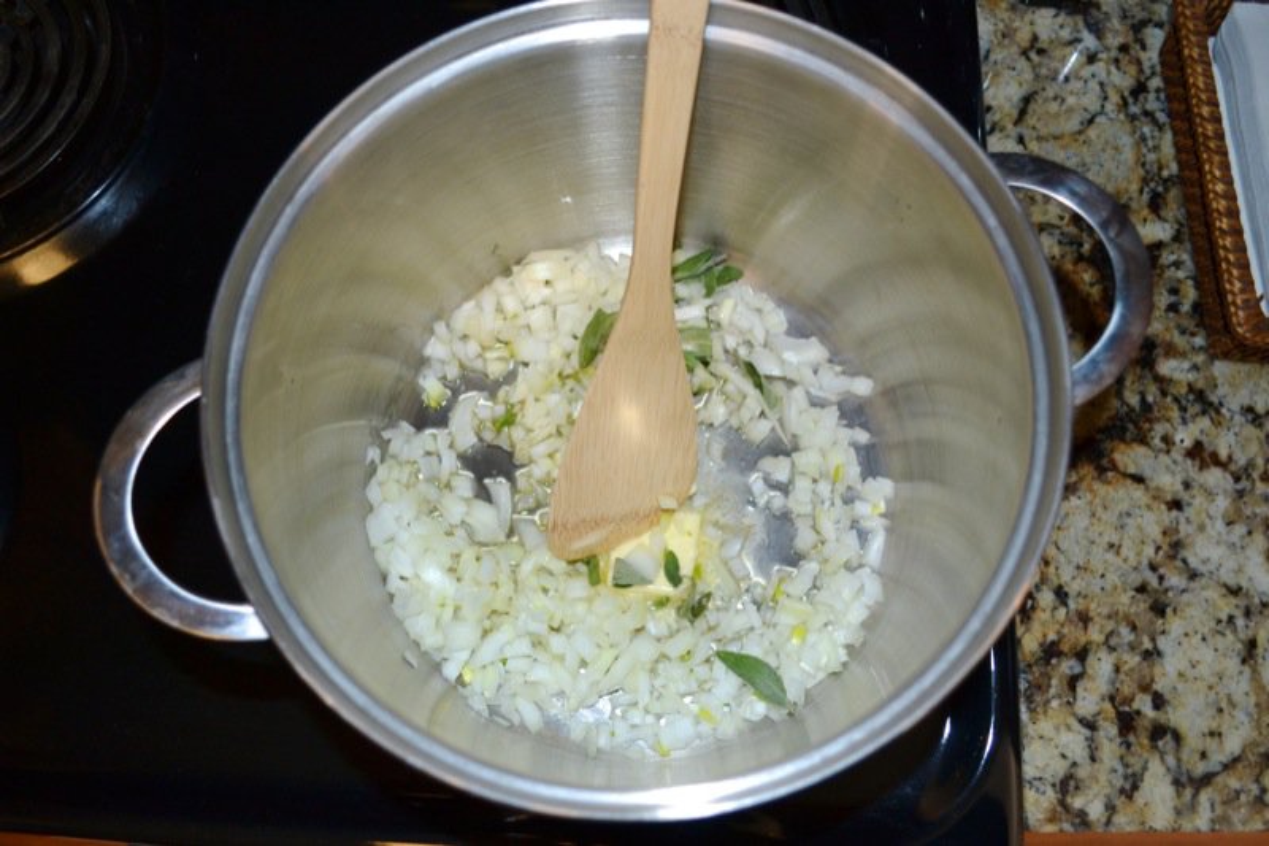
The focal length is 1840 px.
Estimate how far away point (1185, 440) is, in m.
0.725
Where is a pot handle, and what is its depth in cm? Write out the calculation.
Pixel: (124, 524)
Edges: (130, 410), (187, 632)
Apparent size = √((187 - 130)² + (632 - 410)²) = 229 px
True size ≈ 7.4 cm
Depth = focal length × true size / apparent size = 1840 × 7.4 / 229 = 59.5 cm
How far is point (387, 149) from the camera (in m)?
0.677
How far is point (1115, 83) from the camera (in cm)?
77.2
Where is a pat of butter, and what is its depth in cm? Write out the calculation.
Pixel: (655, 549)
Edges: (611, 584), (700, 524)
Apparent size = √((700 - 611)² + (584 - 524)²) = 107 px
True size ≈ 4.2 cm
Depth = focal length × true size / apparent size = 1840 × 4.2 / 107 = 72.2 cm
